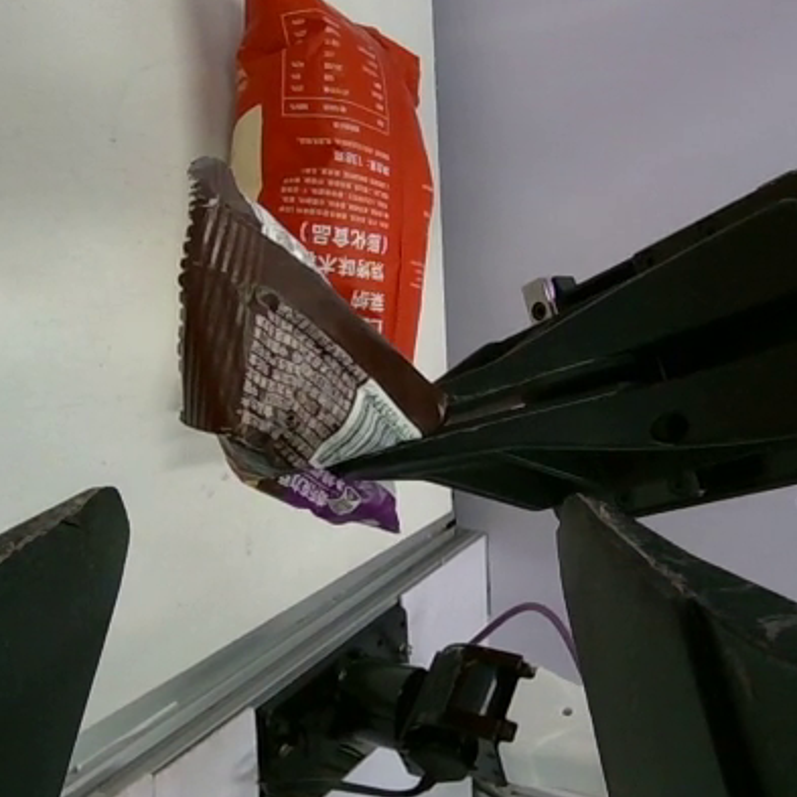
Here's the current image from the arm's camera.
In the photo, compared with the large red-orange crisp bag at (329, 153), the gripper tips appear lower.
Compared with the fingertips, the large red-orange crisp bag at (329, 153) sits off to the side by 17 millimeters to the left.
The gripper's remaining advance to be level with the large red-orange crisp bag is 309 millimeters.
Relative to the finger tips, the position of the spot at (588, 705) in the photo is lower.
